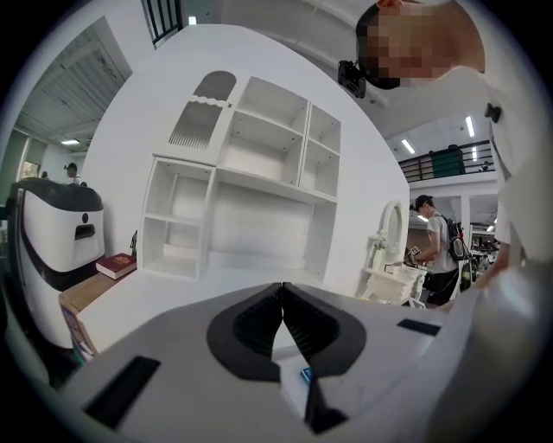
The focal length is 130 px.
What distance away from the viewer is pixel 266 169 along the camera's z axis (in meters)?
0.834

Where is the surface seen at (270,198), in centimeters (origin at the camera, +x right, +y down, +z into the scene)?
(-5.9, -14.4, 88.4)

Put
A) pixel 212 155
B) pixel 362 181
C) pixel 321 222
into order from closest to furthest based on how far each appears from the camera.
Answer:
pixel 212 155 < pixel 321 222 < pixel 362 181

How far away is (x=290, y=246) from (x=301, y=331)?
87.6 cm

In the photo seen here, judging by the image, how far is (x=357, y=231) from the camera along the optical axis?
1141 mm

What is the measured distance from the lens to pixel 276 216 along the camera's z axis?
901mm

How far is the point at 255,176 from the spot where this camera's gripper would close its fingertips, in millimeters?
537

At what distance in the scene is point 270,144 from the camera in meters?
0.798

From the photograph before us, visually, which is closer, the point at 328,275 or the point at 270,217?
the point at 270,217

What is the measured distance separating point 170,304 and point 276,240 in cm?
69.7

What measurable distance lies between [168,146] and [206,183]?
339 millimetres

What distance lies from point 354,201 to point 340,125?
66.7cm

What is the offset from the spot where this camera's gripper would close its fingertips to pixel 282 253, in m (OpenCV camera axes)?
(0.017, 0.190, 0.816)

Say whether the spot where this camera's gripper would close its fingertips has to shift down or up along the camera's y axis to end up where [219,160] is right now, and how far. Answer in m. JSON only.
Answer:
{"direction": "up", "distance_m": 0.315}

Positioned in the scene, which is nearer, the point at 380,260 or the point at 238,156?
the point at 238,156

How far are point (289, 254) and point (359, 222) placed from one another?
30.23 inches

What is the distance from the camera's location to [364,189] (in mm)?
1164

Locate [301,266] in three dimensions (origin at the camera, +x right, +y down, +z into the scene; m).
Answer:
(0.171, 0.362, 0.952)

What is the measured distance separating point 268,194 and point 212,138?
0.488 metres

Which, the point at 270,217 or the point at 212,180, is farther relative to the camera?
the point at 270,217

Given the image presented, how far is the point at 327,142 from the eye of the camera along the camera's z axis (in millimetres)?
892

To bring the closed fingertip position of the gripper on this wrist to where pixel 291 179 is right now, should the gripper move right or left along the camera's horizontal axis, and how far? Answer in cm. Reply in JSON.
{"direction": "right", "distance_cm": 6.0}

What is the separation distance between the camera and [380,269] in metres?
1.107

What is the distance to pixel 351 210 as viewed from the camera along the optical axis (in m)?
1.095

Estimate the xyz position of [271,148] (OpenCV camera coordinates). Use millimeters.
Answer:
(-54, -493, 836)

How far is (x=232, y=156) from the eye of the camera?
29.55 inches

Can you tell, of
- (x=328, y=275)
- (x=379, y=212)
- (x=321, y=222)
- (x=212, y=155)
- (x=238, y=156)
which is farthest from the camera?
(x=379, y=212)
